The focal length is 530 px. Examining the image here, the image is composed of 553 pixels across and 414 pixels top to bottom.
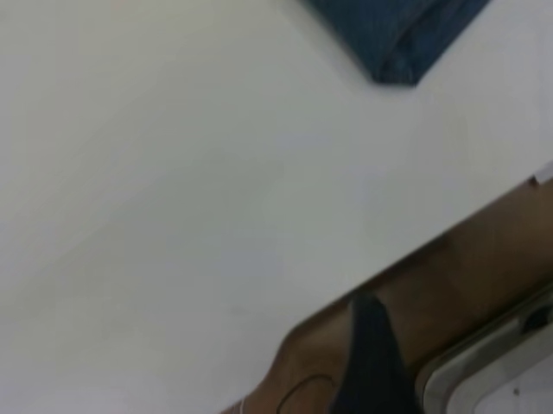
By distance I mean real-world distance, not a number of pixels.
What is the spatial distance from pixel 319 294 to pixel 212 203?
4.42 inches

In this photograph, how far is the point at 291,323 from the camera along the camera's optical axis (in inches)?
16.13

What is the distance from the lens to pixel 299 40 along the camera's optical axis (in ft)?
1.425

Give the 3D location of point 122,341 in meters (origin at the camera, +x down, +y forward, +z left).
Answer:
(0.098, 0.404, 0.121)

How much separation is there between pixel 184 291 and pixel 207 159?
0.351 feet

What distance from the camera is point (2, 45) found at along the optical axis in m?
0.424

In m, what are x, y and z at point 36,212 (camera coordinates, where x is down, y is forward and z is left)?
(0.000, 0.420, 0.193)

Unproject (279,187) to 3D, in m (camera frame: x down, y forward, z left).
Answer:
(-0.021, 0.428, 0.002)

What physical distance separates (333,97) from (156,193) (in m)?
0.164

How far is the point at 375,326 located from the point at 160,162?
344 mm

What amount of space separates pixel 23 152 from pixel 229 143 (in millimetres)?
162

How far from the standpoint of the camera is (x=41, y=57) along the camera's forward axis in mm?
426

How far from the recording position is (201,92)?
0.430 metres

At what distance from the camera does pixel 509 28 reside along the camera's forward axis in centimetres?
47.7

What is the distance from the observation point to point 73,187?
42.3 centimetres

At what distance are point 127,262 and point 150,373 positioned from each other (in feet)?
0.282

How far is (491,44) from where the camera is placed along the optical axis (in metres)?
0.474

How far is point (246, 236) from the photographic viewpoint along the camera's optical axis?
0.420 meters
